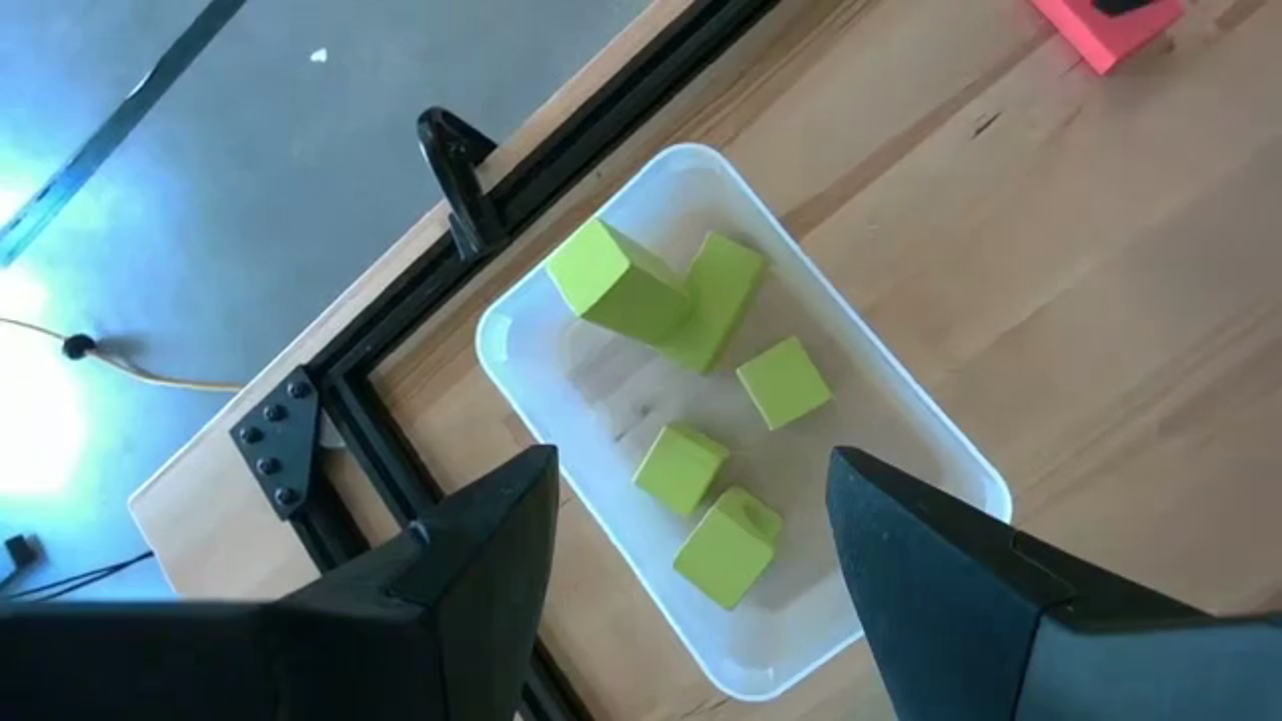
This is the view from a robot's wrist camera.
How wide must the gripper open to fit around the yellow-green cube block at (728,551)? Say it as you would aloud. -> Three centimetres.
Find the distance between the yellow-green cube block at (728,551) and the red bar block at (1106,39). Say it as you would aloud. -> Twenty-six centimetres.
